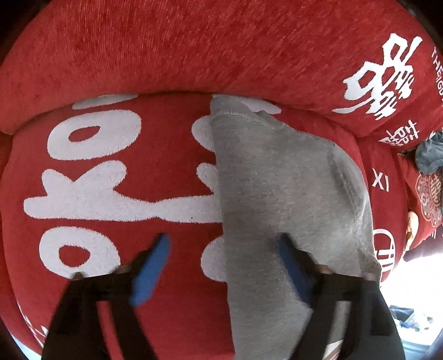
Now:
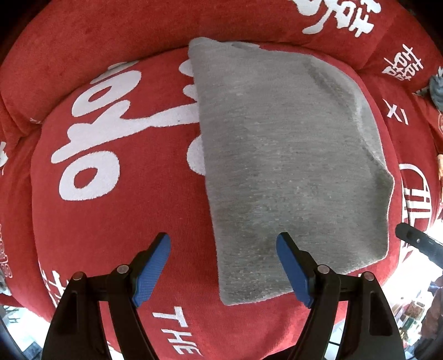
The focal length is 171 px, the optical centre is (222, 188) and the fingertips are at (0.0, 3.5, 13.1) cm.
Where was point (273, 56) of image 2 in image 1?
[299, 140]
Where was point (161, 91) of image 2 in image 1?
[167, 162]
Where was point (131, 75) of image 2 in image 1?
[128, 119]
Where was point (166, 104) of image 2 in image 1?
[175, 188]
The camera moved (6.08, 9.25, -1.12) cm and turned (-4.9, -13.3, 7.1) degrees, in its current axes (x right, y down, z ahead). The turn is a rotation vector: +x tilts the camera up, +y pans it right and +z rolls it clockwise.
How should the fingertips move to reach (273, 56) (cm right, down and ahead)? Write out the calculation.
In image 1: (299, 140)
Lens distortion: too large to triangulate
Estimated depth ≈ 17.6 cm
Right of the camera ≈ 7.1 cm
Down from the camera ≈ -18.3 cm
Offset = (right, down, depth) - fingertips = (7.1, -18.3, 17.6) - (0.0, 3.5, 13.1) = (7.1, -21.8, 4.5) cm
Between the fingers? no
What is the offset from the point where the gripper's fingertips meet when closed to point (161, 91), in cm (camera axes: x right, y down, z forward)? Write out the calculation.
In image 1: (167, 162)
Lens distortion: too large to triangulate
Estimated depth ≈ 19.0 cm
Right of the camera ≈ -8.1 cm
Down from the camera ≈ -12.9 cm
Offset = (right, down, depth) - fingertips = (-8.1, -12.9, 19.0) - (0.0, 3.5, 13.1) = (-8.1, -16.4, 5.9) cm
Between the fingers? no
